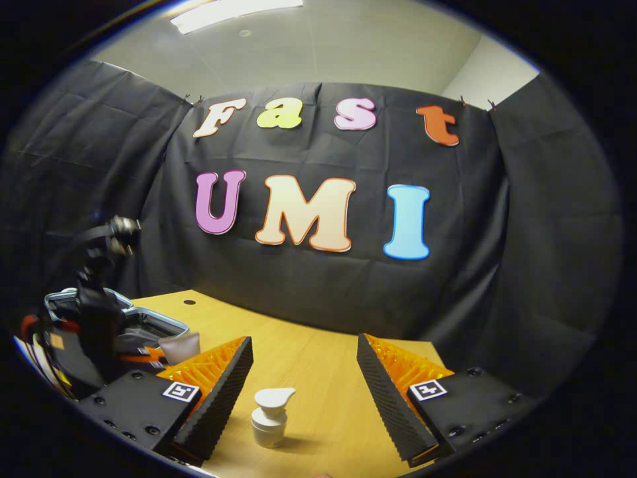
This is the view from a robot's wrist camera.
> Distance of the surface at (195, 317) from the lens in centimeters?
66.9
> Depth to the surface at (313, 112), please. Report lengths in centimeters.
85.5
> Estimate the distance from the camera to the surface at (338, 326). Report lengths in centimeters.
76.2
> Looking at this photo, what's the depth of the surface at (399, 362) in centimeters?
9.7
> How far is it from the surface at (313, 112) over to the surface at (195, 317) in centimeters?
114.8
